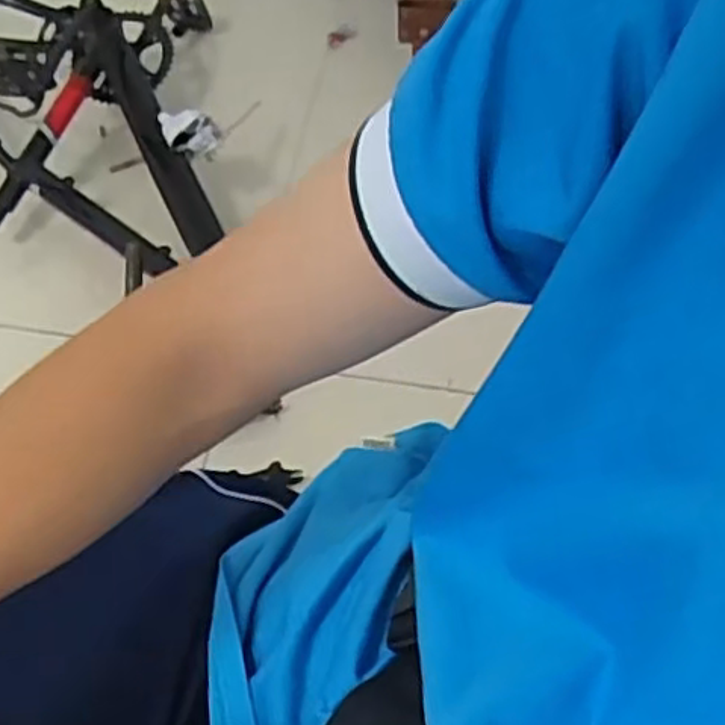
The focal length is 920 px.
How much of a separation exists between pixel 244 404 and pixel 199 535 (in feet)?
0.755

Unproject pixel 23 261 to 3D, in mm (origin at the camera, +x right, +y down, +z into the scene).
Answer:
(-479, -140, 1306)

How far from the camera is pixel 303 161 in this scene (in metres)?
1.451

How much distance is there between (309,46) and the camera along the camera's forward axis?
1570 millimetres

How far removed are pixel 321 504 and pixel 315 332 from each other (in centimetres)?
19.1

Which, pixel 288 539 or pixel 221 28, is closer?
pixel 288 539

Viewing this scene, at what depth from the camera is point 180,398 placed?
35.8 centimetres

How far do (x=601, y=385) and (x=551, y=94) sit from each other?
84 mm

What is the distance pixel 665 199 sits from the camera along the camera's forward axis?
0.802 ft

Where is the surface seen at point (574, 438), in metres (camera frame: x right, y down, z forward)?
(0.068, 0.025, 0.294)

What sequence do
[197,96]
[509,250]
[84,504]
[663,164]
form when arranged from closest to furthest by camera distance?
[663,164] < [509,250] < [84,504] < [197,96]

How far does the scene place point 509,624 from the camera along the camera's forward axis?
0.322 meters

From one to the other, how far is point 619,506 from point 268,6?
1.459 metres

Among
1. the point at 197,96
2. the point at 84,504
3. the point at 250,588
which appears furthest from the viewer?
the point at 197,96

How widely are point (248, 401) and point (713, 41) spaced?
21.0 centimetres

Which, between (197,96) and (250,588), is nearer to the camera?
(250,588)

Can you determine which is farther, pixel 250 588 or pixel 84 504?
pixel 250 588

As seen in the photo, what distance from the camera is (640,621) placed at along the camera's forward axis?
278 millimetres

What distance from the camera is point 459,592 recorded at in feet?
1.163

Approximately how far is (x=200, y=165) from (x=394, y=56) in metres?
0.390

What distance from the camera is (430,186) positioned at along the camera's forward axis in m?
0.283

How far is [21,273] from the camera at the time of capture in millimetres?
1297

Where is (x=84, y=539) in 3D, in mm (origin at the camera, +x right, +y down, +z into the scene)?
(-116, 74, 376)
